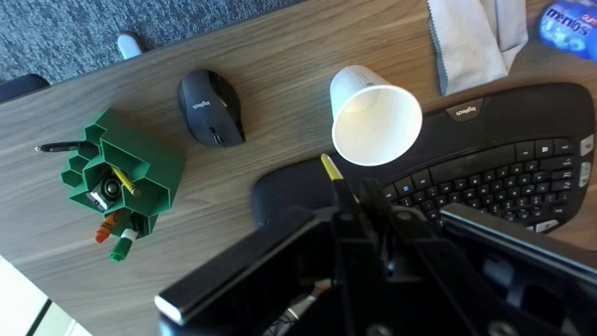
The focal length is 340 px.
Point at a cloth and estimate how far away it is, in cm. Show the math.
Pixel: (479, 36)
Endpoints: (435, 48), (527, 39)
Span in the image = √((527 - 435)² + (48 - 39)²) = 92 px
Actual span ≈ 11.0 cm
Distance from the camera = focal length × actual span / span in the image = 340 × 11.0 / 92 = 40.7 cm
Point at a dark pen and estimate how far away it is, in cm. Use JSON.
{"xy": [71, 145], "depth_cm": 35.8}
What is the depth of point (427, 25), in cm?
38.7
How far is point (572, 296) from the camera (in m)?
0.092
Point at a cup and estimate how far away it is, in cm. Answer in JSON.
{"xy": [376, 108], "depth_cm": 40.6}
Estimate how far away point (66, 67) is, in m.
1.079
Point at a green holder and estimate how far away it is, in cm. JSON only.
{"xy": [125, 148], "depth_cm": 38.4}
